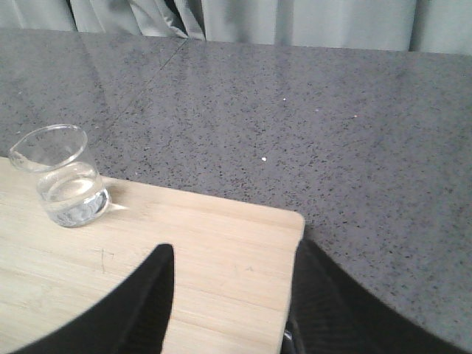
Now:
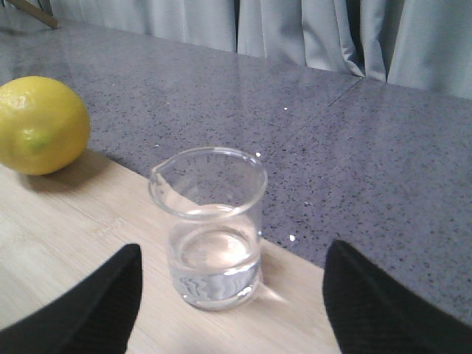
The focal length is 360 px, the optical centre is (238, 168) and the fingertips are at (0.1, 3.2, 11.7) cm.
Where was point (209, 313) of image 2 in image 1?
[78, 228]
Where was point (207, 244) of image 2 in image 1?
[68, 188]
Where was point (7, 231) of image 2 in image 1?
out of view
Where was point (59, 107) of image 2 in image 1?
out of view
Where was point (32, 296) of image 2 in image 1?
out of view
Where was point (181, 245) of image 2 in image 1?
[46, 193]
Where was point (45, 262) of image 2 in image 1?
out of view
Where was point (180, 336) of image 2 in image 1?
[61, 244]
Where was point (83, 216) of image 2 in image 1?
out of view
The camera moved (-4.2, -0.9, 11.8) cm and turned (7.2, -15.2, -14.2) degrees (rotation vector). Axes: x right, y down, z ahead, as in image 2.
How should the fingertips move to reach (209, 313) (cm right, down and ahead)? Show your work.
In image 1: (78, 228)
Lens distortion: small
Corrected for the turn = (78, 228) rotated by (-7.2, 15.2, 14.2) degrees = (165, 241)
Shift in y = 241 - 313 = -72 px
Pixels from centre = 241 - 168 = 73 px
Depth = (focal length * move down - pixels from centre * move ahead) / shift = (360 * (-0.9) - 73 * 11.8) / (-72) = (-324 - 861.4) / (-72) = -1185.4 / (-72) = 16.5 cm
Right of the camera = (x - centre x) * depth / focal length = (209 - 238) * 16.5 / 360 = -1.3 cm
Down from the camera = (y - centre y) * depth / focal length = (313 - 168) * 16.5 / 360 = 6.6 cm
From the fingertips = (right, down, depth) - fingertips = (-1.3, 6.6, 16.5) - (0.1, 3.2, 11.7) = (-1.4, 3.4, 4.8) cm
Between the fingers? no
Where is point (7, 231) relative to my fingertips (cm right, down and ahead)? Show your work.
In image 1: out of view, so can't triangulate
Depth by eye ≈ 20.7 cm
Right of the camera = (x - centre x) * depth / focal length = (7 - 238) * 20.7 / 360 = -13.3 cm
Down from the camera = (y - centre y) * depth / focal length = (231 - 168) * 20.7 / 360 = 3.6 cm
From the fingertips = (right, down, depth) - fingertips = (-13.3, 3.6, 20.7) - (0.1, 3.2, 11.7) = (-13.4, 0.4, 9.0) cm
Between the fingers? no
